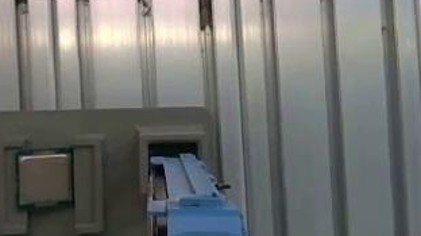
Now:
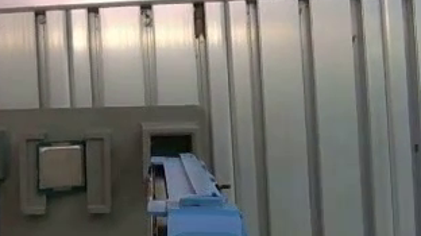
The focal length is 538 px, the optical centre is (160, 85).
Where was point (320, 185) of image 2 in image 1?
[345, 199]
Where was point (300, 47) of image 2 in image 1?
[321, 41]
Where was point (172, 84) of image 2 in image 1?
[173, 84]
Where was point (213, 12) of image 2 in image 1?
[222, 0]
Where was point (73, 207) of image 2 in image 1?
[59, 225]
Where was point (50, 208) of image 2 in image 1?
[32, 227]
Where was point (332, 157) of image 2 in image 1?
[359, 167]
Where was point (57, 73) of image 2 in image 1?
[41, 71]
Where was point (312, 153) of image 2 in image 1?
[335, 162]
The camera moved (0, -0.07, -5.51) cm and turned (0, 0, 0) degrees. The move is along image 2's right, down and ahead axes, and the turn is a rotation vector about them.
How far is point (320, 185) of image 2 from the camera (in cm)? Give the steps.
Same point in image 1: (345, 199)
Lens distortion: small
Corrected for the turn = (345, 199) rotated by (0, 0, 0) degrees = (345, 199)
Disparity in x = 345 − 320 = 25 px
Pixels from centre = 345 − 160 = 185 px
Depth = (focal length × move right − pixels from centre × move ahead) ÷ disparity = (538 × 0 − 185 × (-5.51)) ÷ 25 = (0 − (-1019.35)) ÷ 25 = 1019.35 ÷ 25 = 40.8 cm
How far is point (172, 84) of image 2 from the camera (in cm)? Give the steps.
Same point in image 1: (173, 84)
Lens distortion: small
Corrected for the turn = (173, 84) rotated by (0, 0, 0) degrees = (173, 84)
Disparity in x = 173 − 172 = 1 px, too small to triangulate
Depth ≈ 40.5 cm
